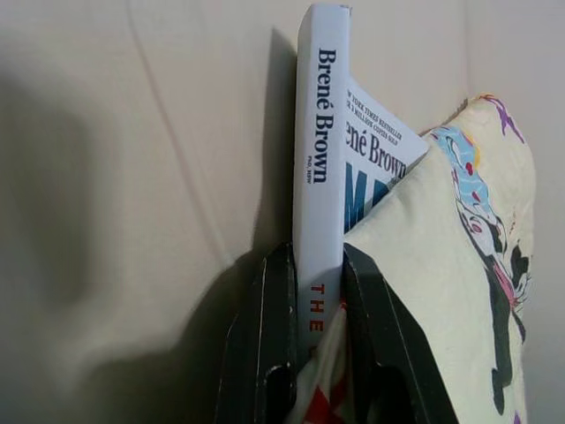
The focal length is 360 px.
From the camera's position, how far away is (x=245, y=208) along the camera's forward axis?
0.099 metres

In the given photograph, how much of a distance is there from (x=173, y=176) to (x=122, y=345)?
37 mm

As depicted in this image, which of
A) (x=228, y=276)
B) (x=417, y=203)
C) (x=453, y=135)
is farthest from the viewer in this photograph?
(x=453, y=135)

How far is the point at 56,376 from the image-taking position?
0.211ft

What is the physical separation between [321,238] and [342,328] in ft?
0.073

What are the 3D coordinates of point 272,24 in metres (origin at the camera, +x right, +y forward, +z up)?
(-0.003, 0.112, 0.058)

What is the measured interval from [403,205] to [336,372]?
7.8 cm

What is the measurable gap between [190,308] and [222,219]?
0.076 ft

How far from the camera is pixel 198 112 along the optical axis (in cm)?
8.7

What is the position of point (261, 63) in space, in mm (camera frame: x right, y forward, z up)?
(-6, 108, 44)

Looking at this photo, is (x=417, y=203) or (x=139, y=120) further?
(x=417, y=203)

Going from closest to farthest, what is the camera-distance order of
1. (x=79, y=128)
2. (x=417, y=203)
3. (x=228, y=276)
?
(x=79, y=128)
(x=228, y=276)
(x=417, y=203)

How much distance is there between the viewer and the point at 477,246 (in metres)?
0.204

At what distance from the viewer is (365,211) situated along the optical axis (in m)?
0.131

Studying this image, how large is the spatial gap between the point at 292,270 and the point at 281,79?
2.50 inches

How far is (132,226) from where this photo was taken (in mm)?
74

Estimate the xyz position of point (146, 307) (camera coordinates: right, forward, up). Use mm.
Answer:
(-29, 75, -21)

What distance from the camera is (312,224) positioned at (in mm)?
91

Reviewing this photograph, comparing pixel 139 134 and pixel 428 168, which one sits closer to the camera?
pixel 139 134

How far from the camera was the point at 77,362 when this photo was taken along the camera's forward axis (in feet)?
0.218

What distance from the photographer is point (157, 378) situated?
0.248ft

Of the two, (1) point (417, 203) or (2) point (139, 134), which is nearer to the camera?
(2) point (139, 134)

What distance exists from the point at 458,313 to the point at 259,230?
0.305 feet
